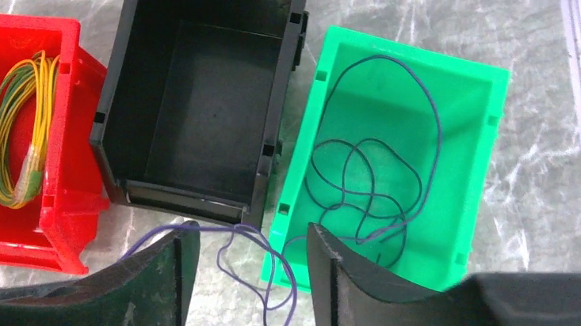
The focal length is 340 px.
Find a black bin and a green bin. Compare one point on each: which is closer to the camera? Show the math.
Black bin: pixel (201, 104), depth ≈ 29.8 cm
Green bin: pixel (471, 166), depth ≈ 21.3 cm
Compare the depths: 21.3 < 29.8
Closer to the camera: green bin
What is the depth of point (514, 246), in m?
0.28
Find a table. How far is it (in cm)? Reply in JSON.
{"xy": [533, 199], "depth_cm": 28.8}
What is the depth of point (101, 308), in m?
0.06
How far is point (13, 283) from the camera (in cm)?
29.5
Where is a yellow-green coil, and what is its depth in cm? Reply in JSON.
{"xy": [10, 134], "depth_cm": 29.9}
